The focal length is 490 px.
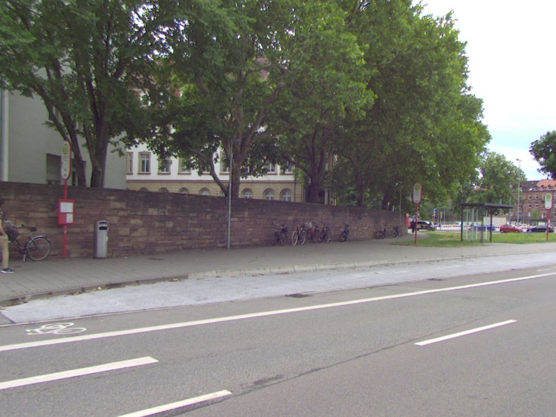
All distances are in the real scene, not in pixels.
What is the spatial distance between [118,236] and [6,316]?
9117 millimetres

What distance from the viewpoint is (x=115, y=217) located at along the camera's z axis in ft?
55.1

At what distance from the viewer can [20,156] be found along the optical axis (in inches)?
874

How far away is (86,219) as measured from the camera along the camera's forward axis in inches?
628

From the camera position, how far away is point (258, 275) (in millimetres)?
14343

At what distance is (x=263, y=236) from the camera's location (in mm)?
23710

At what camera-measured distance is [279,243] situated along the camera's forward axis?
2499 centimetres

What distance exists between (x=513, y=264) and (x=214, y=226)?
493 inches

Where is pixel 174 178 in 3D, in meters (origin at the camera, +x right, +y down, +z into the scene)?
(-13.75, -3.81, 64.91)

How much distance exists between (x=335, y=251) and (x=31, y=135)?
15.1m

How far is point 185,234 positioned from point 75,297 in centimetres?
967

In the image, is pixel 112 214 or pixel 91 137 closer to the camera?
pixel 112 214

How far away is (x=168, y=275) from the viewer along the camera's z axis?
12586 millimetres

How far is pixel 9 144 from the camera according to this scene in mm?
21520

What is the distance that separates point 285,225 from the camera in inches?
1001

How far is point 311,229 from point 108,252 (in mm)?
13305

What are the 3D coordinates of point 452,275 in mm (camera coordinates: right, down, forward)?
(5694, 2126, 16111)

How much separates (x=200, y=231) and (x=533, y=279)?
1213cm

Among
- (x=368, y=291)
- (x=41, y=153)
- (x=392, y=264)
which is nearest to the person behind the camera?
(x=368, y=291)

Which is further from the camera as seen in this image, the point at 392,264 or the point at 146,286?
the point at 392,264

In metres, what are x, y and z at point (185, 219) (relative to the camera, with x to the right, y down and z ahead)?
(-3.67, 0.41, 19.42)

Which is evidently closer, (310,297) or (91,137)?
(310,297)

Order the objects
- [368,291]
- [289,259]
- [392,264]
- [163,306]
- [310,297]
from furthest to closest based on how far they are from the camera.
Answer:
[392,264]
[289,259]
[368,291]
[310,297]
[163,306]
